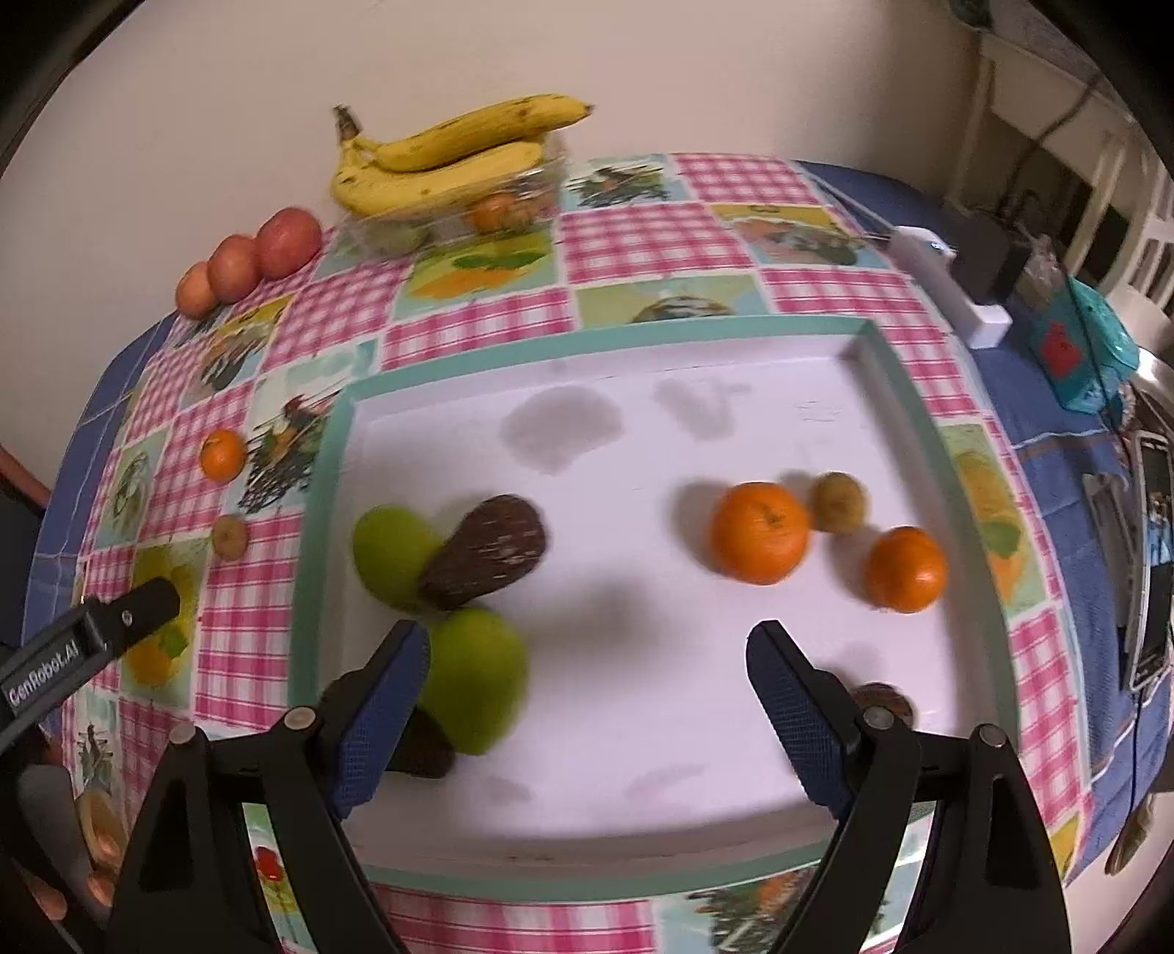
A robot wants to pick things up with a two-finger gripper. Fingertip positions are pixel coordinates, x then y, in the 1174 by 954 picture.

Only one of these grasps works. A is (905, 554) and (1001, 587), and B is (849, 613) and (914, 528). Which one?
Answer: B

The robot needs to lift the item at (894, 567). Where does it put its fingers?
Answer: [[831, 563], [949, 591]]

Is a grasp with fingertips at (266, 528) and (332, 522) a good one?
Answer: No

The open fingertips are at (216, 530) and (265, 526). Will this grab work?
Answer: Yes

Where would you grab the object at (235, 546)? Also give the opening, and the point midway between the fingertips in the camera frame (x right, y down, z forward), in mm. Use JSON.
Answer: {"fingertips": [[209, 545], [267, 534]], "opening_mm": 58, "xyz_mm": [-206, 21, 207]}

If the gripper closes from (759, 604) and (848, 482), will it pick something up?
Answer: No

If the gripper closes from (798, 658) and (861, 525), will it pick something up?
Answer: No

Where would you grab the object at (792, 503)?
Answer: [[690, 504], [813, 586]]

